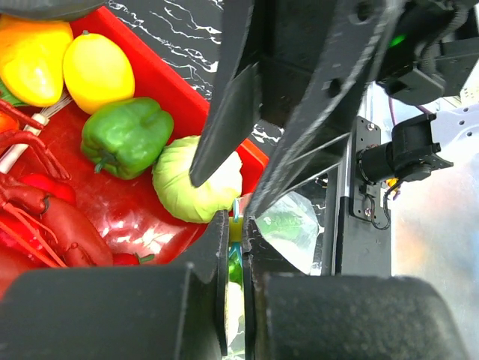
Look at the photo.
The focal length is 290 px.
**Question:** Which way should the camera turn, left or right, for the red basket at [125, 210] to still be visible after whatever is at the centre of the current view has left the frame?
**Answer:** left

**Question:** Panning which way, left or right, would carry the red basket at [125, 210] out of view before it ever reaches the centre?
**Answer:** right

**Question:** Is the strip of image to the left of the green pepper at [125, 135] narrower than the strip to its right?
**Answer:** yes

